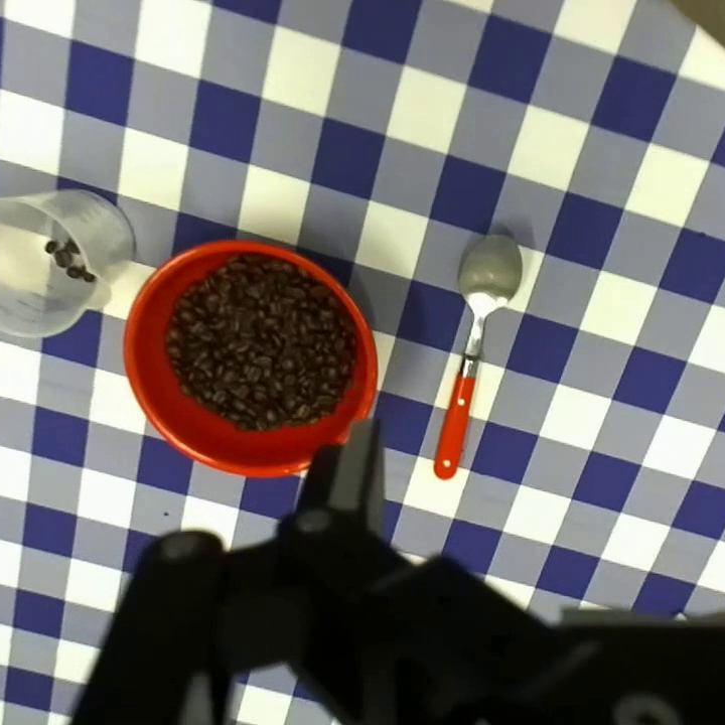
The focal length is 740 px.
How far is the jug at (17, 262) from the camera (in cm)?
47.4
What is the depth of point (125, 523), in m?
0.588
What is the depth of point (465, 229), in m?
0.491
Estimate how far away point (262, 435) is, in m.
0.529
